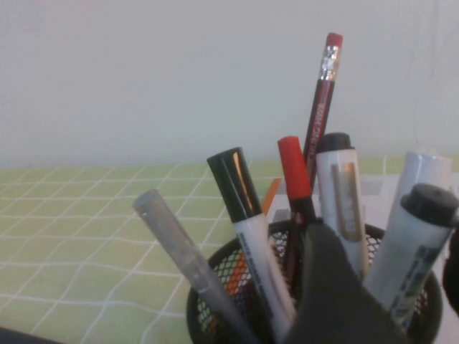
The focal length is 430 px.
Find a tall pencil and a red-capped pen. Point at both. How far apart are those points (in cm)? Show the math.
Tall pencil: at (320, 100), depth ~ 19.1 cm
Red-capped pen: at (295, 173), depth ~ 18.5 cm
Offset in the image plane ~ 3.4 cm
Depth offset = 19.1 - 18.5 = 0.6 cm
Distance = sqrt(offset in the image plane**2 + depth offset**2) = sqrt(3.4**2 + 0.6**2) = 3.5 cm
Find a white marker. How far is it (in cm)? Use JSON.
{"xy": [423, 232], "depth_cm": 12.3}
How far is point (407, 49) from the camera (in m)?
0.415
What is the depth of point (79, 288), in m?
0.355
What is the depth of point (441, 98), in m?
0.427
